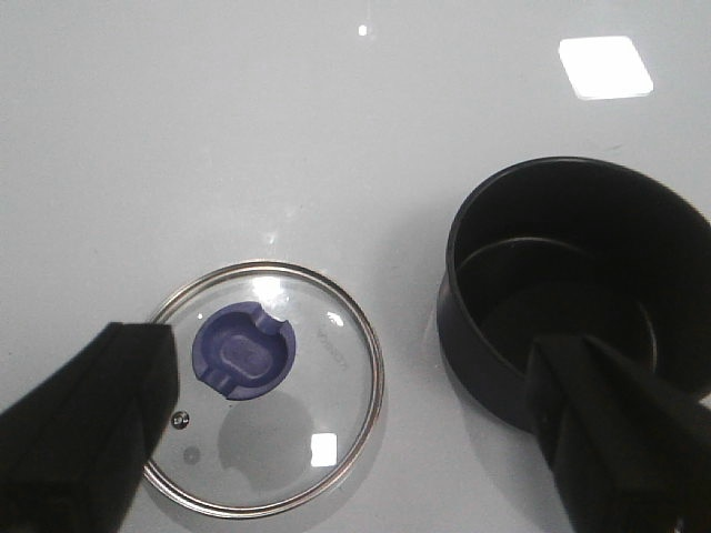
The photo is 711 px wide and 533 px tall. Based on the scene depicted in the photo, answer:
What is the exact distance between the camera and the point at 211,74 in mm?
530

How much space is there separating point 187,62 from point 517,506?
18.67 inches

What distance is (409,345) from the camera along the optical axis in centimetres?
38.3

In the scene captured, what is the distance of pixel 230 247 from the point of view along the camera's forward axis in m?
0.425

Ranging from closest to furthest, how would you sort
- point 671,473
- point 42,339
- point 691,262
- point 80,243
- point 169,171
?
point 671,473
point 691,262
point 42,339
point 80,243
point 169,171

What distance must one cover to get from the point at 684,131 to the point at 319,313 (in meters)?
0.379

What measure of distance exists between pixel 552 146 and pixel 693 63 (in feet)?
0.662

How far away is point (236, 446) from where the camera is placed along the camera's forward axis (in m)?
0.345

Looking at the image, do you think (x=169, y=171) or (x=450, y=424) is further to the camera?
(x=169, y=171)

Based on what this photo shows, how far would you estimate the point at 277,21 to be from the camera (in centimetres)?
57.5

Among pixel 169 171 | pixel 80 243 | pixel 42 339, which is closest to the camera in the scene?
pixel 42 339

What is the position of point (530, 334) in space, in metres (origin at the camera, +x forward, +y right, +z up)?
(0.382, 0.121, -0.065)

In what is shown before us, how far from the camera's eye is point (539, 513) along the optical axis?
329 mm

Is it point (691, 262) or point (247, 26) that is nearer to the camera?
point (691, 262)

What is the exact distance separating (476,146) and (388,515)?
30.9 cm

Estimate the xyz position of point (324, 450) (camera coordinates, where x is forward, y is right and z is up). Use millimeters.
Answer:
(345, -20, -132)

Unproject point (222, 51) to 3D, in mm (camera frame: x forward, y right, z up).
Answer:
(548, -134, 190)

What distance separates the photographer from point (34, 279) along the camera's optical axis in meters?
0.405

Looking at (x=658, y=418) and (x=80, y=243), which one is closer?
(x=658, y=418)

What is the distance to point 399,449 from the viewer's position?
34.7 cm

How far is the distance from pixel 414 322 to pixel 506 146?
196 millimetres

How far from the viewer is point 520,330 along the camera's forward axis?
38.4cm

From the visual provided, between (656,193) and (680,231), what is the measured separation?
0.028 m
